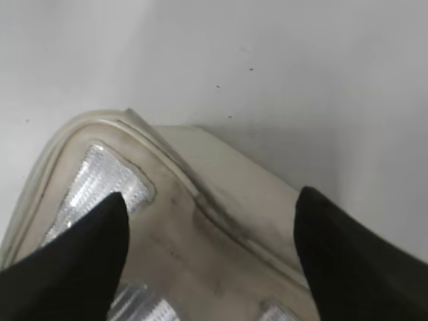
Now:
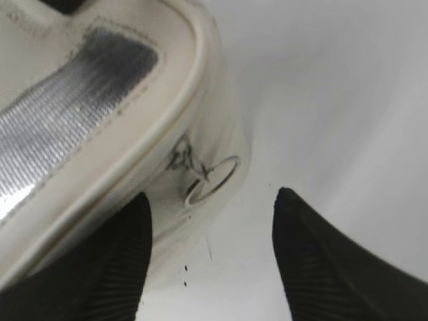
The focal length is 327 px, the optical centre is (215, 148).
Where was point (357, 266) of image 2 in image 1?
on the gripper
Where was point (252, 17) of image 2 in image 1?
[354, 115]
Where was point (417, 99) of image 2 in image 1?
out of view
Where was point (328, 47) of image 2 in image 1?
out of view
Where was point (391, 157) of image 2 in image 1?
out of view
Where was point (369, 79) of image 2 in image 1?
out of view
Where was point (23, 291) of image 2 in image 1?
on the gripper
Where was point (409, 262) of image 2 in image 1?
out of view
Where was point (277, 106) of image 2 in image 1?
[380, 217]
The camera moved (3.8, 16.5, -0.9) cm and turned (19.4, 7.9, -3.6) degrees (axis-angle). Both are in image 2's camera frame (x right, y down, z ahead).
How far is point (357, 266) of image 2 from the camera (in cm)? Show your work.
In image 1: it moves with the camera, so can't triangulate
Depth by eye ≈ 7.2 cm
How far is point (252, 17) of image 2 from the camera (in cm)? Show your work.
In image 1: (354, 115)
Lens distortion: small
Without the rotation = (354, 115) rotated by (-19.4, -7.9, 3.6) degrees = (304, 234)
Disparity in y = 234 − 17 = 217 px
Pixels from centre = 234 − 148 = 86 px
Depth = (focal length × move down − pixels from centre × move ahead) / disparity = (327 × 16.5 − 86 × (-0.9)) / 217 = (5395.5 − (-77.4)) / 217 = 5472.9 / 217 = 25.2 cm
